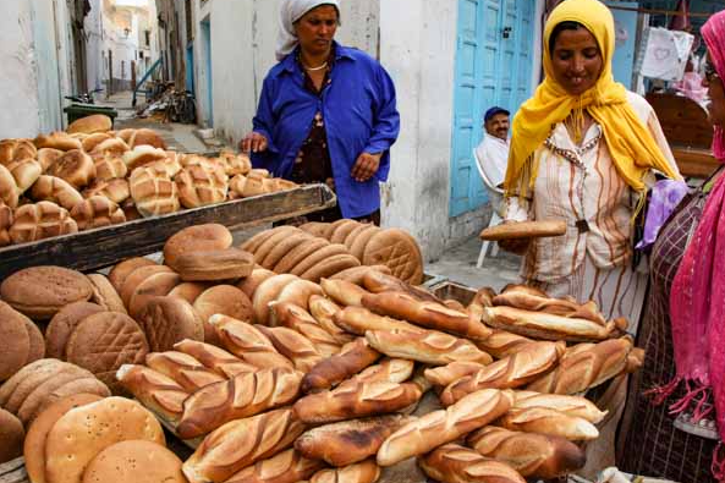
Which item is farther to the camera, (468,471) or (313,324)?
(313,324)

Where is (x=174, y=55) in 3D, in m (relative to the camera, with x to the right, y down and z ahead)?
(-7.58, -7.48, 24.29)

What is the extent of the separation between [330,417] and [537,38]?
825cm

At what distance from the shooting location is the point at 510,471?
1148 millimetres

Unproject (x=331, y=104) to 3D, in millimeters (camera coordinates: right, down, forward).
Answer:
(-171, -769, 3370)

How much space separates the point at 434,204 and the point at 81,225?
479 centimetres

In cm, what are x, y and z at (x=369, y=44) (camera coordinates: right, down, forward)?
(7, -188, 575)

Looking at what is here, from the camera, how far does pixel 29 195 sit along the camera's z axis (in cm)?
229

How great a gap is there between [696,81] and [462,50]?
602 centimetres

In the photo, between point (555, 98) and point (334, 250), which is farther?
point (555, 98)

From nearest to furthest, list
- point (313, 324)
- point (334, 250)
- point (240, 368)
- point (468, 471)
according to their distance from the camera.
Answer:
point (468, 471) < point (240, 368) < point (313, 324) < point (334, 250)

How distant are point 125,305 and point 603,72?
2.14m

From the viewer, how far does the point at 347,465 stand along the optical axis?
1175mm

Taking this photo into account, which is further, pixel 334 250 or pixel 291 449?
pixel 334 250

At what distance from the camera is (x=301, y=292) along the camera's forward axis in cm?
181

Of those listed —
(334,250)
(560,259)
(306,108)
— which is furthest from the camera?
(306,108)

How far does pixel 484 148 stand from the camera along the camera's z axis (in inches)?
246

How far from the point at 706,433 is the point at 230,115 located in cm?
1168

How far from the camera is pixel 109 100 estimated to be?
30497mm

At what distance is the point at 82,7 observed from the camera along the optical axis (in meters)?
20.7

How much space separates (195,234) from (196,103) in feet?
54.2

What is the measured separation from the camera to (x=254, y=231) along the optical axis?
3539 mm

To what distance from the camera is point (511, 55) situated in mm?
7800
